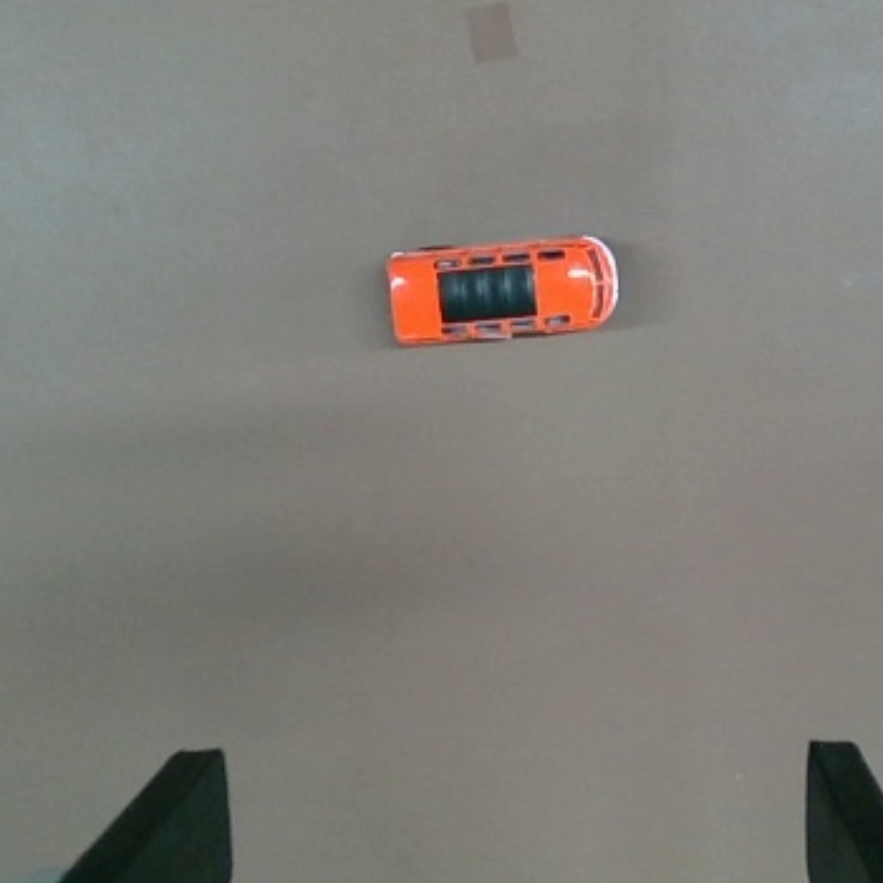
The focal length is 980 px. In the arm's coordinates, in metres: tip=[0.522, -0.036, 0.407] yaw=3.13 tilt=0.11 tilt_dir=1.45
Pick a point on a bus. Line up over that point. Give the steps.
Bus: pixel (498, 296)
Going straight down, the gripper lands at: (575, 366)
Gap right in the picture ≈ -0.038 m
Gap up in the picture ≈ 0.047 m
Picture right, in the arm's axes = (cos(yaw), sin(yaw)) = (cos(3.13), sin(3.13)) = (-1.000, 0.012)
Picture up, in the arm's axes = (-sin(yaw), cos(yaw)) = (-0.012, -1.000)
Move = gap right × picture right + gap up × picture up = -0.038 × (-1.000, 0.012) + 0.047 × (-0.012, -1.000) = (0.037, -0.047) m
Target = tip + move = (0.522, -0.036) + (0.037, -0.047) = (0.559, -0.083) m
Length of the move = √(0.037² + (-0.047)²) = 0.060 m
Lined up already (within 0.02 m)? 0.060 ≥ 0.02, so no
